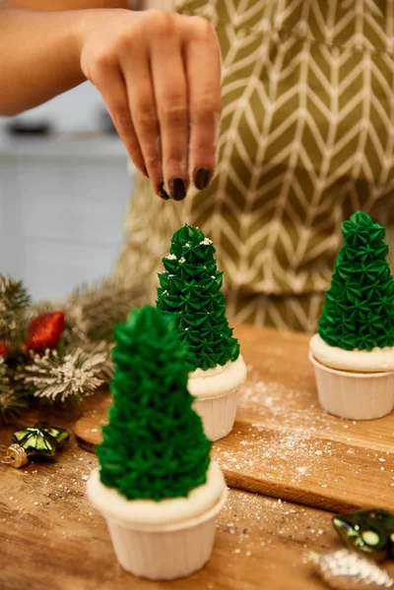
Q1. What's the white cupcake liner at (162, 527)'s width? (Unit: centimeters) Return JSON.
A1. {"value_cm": 5.2}

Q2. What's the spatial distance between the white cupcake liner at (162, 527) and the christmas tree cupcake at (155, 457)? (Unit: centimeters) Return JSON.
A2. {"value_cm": 3.4}

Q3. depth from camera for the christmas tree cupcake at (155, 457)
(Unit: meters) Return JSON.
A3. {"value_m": 0.460}

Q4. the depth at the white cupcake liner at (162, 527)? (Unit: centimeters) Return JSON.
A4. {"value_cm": 45.8}

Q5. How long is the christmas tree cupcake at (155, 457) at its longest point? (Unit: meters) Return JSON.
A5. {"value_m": 0.132}

